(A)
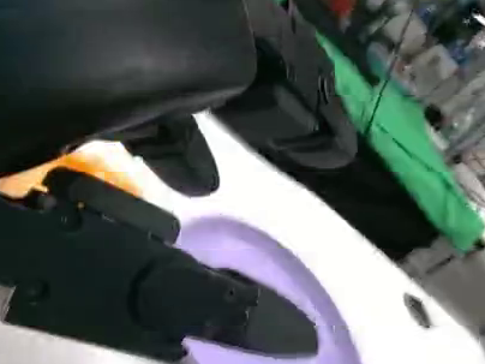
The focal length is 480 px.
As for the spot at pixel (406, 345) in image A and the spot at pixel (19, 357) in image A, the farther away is the spot at pixel (406, 345) in image A.
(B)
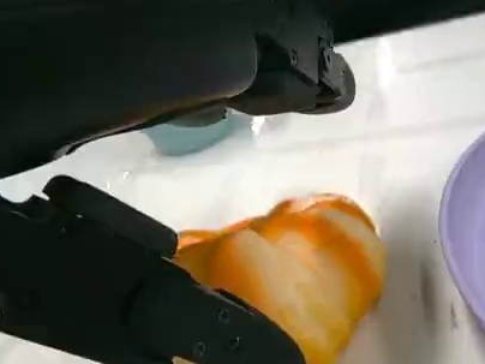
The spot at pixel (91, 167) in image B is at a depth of 40 centimeters.
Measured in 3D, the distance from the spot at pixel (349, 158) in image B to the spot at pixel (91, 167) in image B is 22 centimeters.
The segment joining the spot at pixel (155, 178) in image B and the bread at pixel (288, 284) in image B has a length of 21 centimeters.
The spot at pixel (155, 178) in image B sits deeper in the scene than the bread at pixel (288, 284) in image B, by 19 centimeters.
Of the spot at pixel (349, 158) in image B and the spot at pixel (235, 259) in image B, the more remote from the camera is the spot at pixel (349, 158) in image B.
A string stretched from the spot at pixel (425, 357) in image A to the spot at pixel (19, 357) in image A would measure 45 centimeters.
